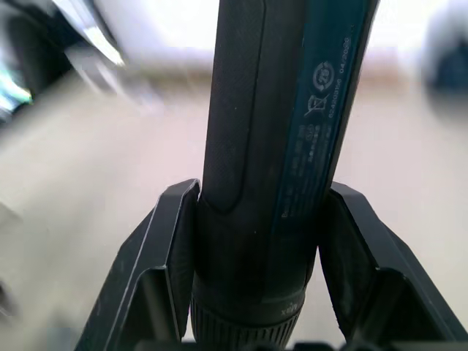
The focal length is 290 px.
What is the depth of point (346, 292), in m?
0.068
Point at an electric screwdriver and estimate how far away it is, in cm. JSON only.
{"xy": [288, 55], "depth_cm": 5.7}
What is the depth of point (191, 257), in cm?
7.7
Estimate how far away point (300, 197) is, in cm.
6.8
